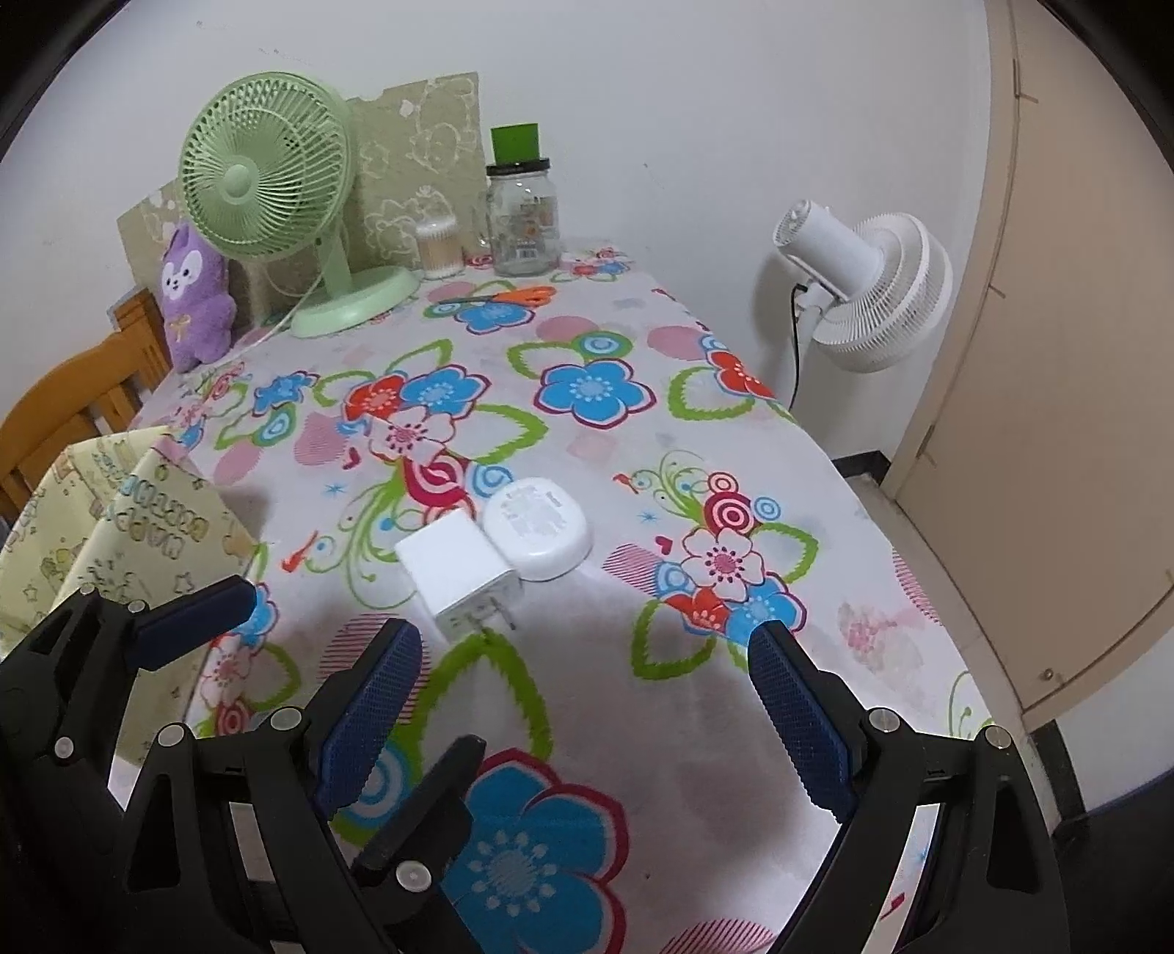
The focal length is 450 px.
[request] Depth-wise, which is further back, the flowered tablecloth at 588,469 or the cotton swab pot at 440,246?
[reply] The cotton swab pot.
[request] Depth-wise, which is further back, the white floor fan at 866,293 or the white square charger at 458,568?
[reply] The white floor fan.
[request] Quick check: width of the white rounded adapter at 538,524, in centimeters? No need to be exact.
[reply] Approximately 4 cm.
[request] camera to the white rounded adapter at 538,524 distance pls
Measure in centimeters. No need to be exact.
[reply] Approximately 20 cm.
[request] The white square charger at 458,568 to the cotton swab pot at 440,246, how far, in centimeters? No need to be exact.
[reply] Approximately 48 cm.
